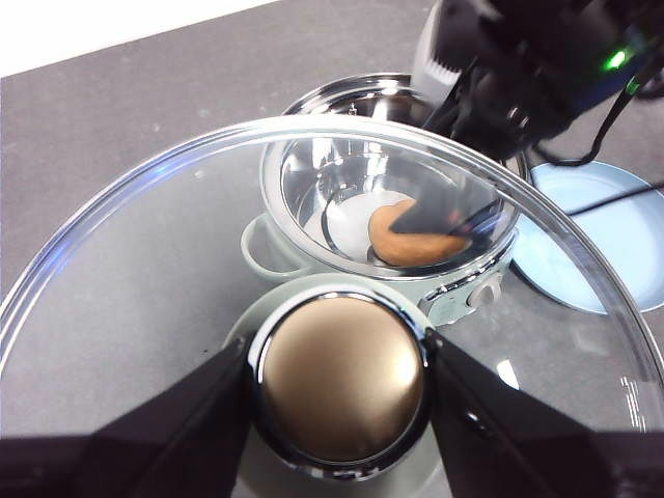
Not the pixel distance, the real one: how far is the lid at pixel <156, 258> from the point at <606, 32>? Tell me briefly.
=> Straight line: 47 centimeters.
How far from the camera would you say the lid at pixel <156, 258> is? Tell me briefly.
=> Looks like 54 centimeters.
The point at <277, 317> and the point at <531, 138>: distance? Tell me briefly.
=> About 24 centimeters.
Quick one: depth of the point at <183, 88>? Tell me briefly.
=> 68 centimeters from the camera.
